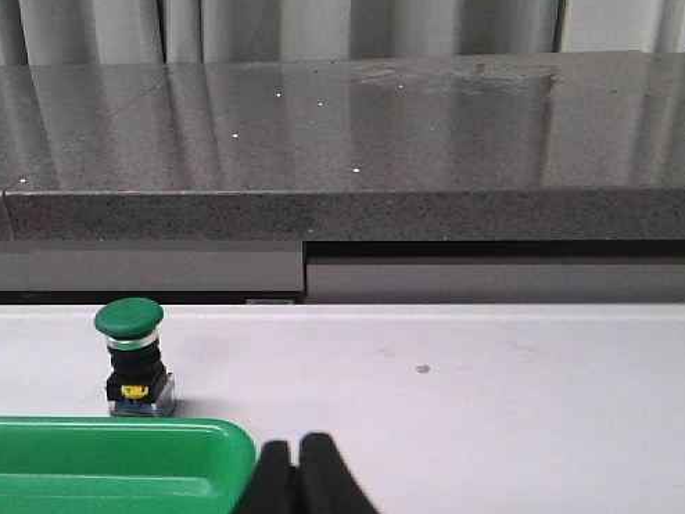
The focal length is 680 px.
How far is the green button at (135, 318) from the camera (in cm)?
37.6
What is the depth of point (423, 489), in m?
0.36
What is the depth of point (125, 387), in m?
0.39
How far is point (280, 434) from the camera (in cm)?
40.6
